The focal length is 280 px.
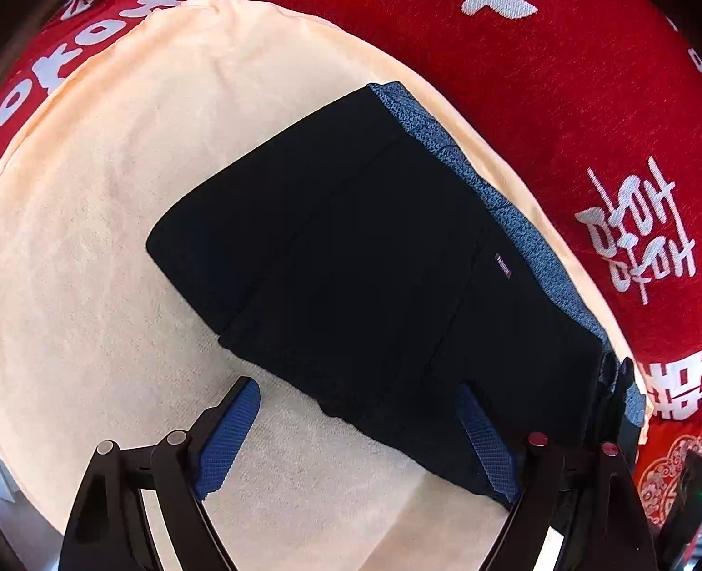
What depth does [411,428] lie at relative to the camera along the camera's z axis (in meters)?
0.119

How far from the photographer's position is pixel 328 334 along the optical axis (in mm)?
115

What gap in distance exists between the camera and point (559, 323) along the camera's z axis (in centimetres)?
19.3

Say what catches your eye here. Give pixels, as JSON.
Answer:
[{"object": "towel", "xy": [105, 265]}]

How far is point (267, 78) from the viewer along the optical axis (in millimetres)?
142

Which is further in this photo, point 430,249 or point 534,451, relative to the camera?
point 430,249

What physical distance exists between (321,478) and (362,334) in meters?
0.084

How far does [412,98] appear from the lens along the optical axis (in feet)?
0.528

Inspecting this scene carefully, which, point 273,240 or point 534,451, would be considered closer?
point 534,451

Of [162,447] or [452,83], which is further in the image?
[452,83]

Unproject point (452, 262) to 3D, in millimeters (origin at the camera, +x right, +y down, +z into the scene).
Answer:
(56, -13, 149)

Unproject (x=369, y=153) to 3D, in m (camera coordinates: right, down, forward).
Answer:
(0.010, -0.073, 0.143)

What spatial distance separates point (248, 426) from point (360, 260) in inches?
3.48

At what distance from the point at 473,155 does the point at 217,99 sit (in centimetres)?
22.4

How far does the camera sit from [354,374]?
0.379ft

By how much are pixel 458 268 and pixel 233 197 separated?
12.2 centimetres

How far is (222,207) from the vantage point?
10.4 cm

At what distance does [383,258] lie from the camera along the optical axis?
13.3 centimetres
